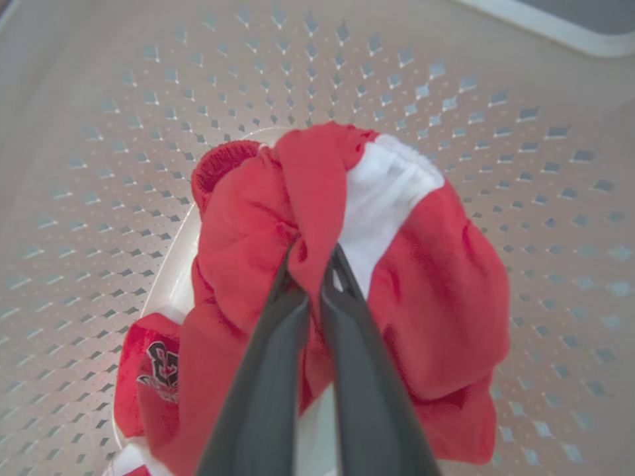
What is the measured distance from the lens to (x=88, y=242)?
6.40 inches

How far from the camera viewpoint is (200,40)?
0.436ft

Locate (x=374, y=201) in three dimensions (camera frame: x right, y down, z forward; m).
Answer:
(0.017, -0.011, 0.093)

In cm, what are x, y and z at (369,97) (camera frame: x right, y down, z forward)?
(2.5, -6.8, 15.2)

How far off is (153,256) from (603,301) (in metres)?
0.23

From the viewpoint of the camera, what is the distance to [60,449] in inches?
6.88

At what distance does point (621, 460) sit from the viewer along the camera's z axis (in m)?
0.09

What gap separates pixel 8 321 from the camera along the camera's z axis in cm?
13.7

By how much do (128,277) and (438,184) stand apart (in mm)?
188

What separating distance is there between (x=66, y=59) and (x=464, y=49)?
5.37 inches

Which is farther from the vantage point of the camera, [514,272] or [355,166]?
[514,272]

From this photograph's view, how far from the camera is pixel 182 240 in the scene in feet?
0.72

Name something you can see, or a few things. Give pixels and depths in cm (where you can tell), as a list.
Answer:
- basket [66, 199]: 13.9 cm
- clothing [423, 311]
- jersey [161, 370]

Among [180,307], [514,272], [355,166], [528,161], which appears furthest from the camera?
[180,307]

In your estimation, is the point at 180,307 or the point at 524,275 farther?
the point at 180,307

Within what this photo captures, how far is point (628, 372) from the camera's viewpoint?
0.318ft

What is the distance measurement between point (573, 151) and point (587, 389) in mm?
84

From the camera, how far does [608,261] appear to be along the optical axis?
0.356ft
